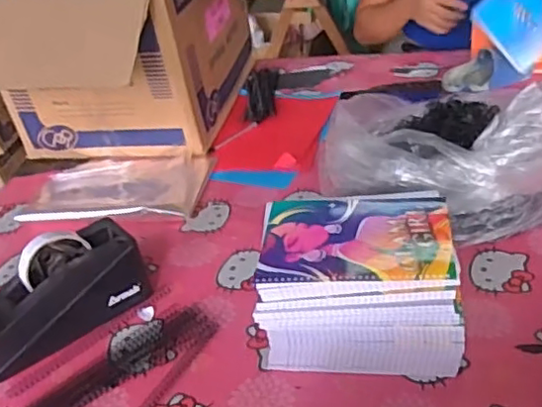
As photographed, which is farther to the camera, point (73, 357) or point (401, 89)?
point (401, 89)

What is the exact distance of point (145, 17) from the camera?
928 mm

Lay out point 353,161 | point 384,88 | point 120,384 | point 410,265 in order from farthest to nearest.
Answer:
point 384,88 > point 353,161 > point 120,384 > point 410,265

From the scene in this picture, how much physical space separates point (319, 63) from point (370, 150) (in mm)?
667

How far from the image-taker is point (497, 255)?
77.1 centimetres

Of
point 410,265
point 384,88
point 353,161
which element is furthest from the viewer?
point 384,88

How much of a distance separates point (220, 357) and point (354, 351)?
155 millimetres

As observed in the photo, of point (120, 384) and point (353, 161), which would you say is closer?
point (120, 384)

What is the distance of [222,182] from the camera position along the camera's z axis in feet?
3.37

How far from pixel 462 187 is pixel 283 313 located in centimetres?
27.1

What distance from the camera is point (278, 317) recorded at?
0.63 m

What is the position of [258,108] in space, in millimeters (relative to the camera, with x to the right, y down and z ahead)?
(-21, -179, 1199)

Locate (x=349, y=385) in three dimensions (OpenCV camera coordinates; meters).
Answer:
(0.082, 0.189, 0.634)

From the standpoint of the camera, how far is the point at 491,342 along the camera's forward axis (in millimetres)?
652

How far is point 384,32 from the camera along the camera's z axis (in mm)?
1450

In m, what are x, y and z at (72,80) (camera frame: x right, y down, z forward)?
(-0.326, -0.202, 1.073)

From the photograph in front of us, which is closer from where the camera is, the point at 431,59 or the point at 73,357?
the point at 73,357

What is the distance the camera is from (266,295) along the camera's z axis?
62.4cm

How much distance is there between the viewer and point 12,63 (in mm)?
1043

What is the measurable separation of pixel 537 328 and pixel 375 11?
3.213 ft

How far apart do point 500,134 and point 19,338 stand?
614 mm

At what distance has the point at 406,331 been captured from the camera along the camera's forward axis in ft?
2.00

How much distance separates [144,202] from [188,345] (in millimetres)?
309
